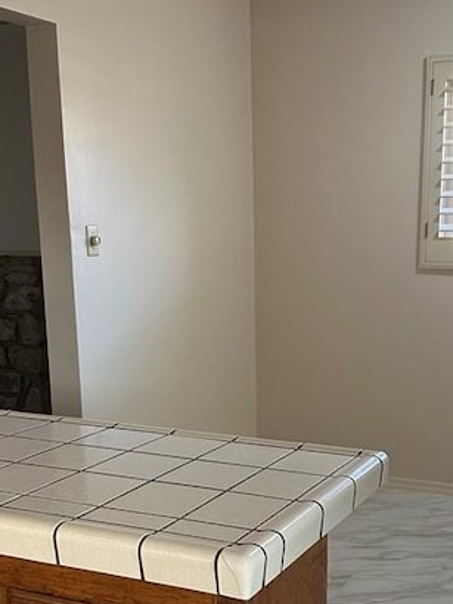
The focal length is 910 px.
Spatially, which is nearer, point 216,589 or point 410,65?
point 216,589

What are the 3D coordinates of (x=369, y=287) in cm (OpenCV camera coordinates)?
(73, -7, 468)

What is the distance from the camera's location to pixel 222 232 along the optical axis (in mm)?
4658

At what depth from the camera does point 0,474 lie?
1.70m

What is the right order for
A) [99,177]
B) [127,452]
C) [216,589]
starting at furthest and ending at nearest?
1. [99,177]
2. [127,452]
3. [216,589]

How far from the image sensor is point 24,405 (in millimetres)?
4599

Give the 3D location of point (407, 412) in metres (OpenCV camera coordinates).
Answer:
(0.94, 0.57, 4.64)

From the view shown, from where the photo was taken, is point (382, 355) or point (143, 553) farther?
point (382, 355)

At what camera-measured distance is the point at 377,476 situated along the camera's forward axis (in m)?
1.67

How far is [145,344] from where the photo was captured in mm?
4029

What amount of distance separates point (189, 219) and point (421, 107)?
1.23 m

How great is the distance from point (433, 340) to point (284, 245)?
939 millimetres

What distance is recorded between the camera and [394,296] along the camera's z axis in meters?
4.63

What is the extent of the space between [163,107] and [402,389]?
5.94 ft

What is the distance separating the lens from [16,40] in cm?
495

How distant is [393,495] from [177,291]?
5.02ft

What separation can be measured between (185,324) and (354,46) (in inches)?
62.7

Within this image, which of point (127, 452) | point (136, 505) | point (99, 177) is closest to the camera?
point (136, 505)

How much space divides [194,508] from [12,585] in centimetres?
34

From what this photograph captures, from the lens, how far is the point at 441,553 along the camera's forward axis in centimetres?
380

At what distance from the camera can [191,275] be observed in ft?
14.4

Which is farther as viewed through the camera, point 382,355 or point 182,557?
point 382,355

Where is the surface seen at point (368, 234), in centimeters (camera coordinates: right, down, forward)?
(72, -34, 466)
